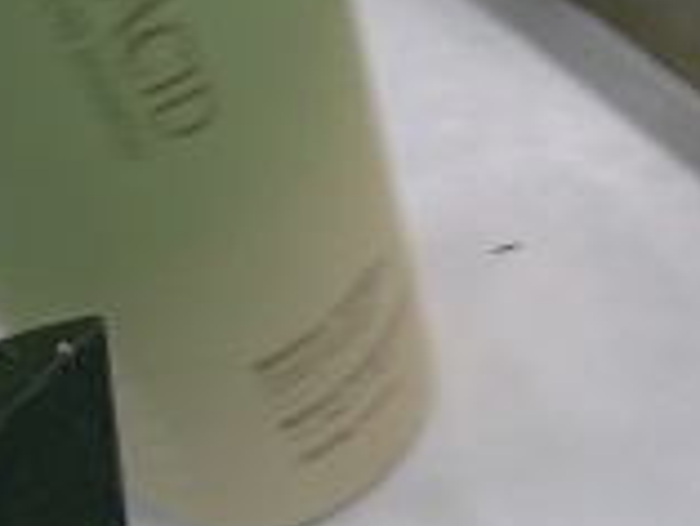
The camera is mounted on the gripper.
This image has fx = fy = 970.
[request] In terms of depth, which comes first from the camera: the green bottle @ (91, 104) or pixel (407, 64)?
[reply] the green bottle @ (91, 104)
